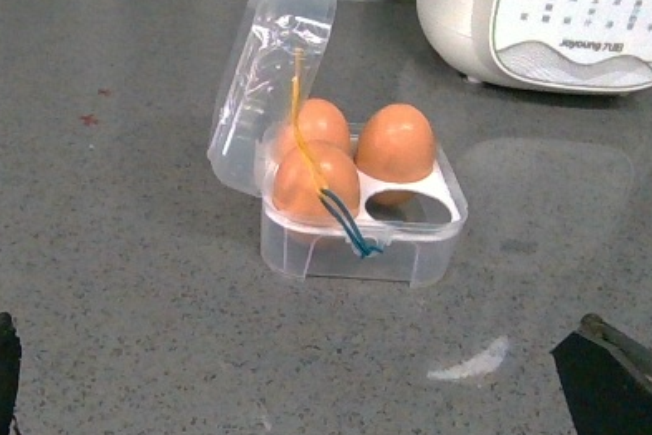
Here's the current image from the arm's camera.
Moving straight along its axis, the tool tip reaches the level of the box at (364, 241) after 0.174 metres.
For the fingers to line up with the box at (364, 241), the hand should shift 0.053 metres to the right.
